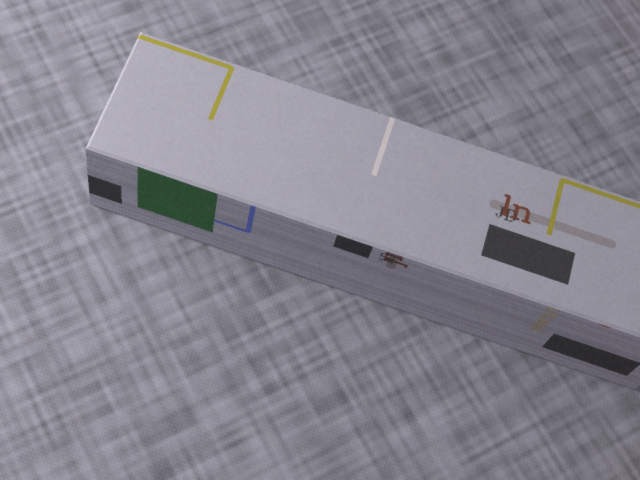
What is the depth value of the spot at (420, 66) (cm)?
I'd say 41.9 centimetres.
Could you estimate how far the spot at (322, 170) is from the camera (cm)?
35.2 centimetres.
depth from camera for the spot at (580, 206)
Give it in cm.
Roughly 35.9 centimetres.
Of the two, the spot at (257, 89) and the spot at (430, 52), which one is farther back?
It's the spot at (430, 52).
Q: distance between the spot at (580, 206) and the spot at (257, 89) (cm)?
Looks like 10.6 centimetres.
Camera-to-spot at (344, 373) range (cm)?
Approximately 36.5 centimetres.
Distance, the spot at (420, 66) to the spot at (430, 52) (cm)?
That's roughly 0.8 centimetres.
